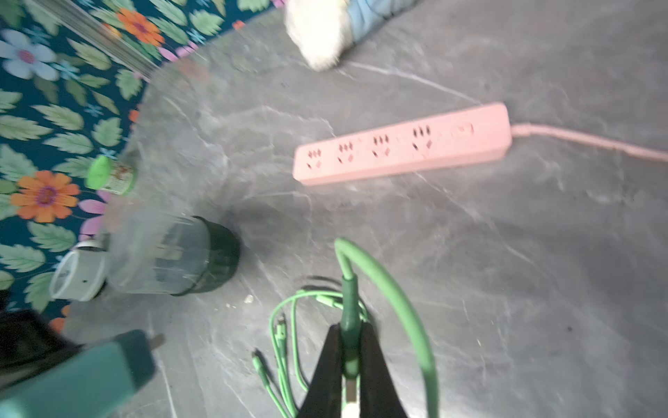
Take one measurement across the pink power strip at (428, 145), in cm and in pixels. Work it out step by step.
Actual size ~ 21.7 cm
Opposite edges: (293, 174), (510, 128)
Size in the image = sqrt((510 - 293)**2 + (174 - 128)**2) = 222 px
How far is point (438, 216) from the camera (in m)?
0.23
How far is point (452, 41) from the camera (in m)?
0.27
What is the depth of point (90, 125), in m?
0.57
